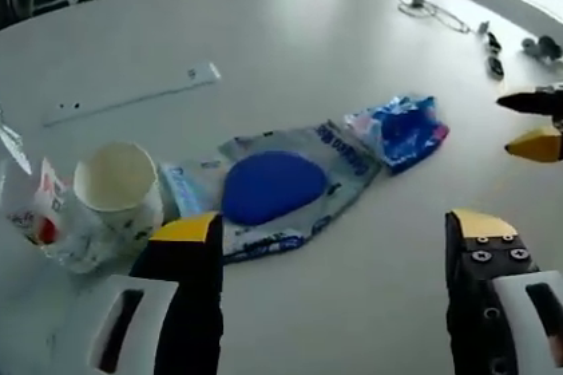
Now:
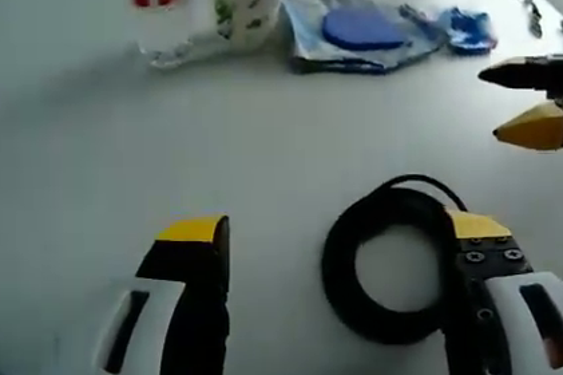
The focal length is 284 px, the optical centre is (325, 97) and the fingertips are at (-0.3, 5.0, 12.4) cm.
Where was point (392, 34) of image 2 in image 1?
[310, 181]
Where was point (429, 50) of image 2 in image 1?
[356, 191]
